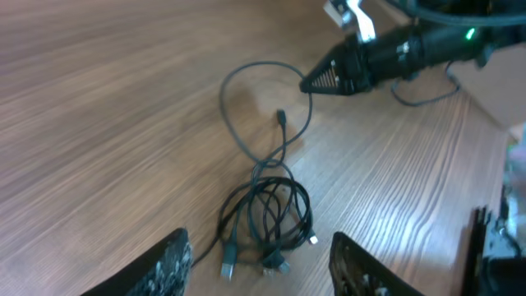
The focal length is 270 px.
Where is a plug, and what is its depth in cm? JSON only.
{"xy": [231, 247], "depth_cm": 29.0}
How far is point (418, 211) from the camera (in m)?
0.460
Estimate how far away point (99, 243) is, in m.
0.256
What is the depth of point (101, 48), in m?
0.348
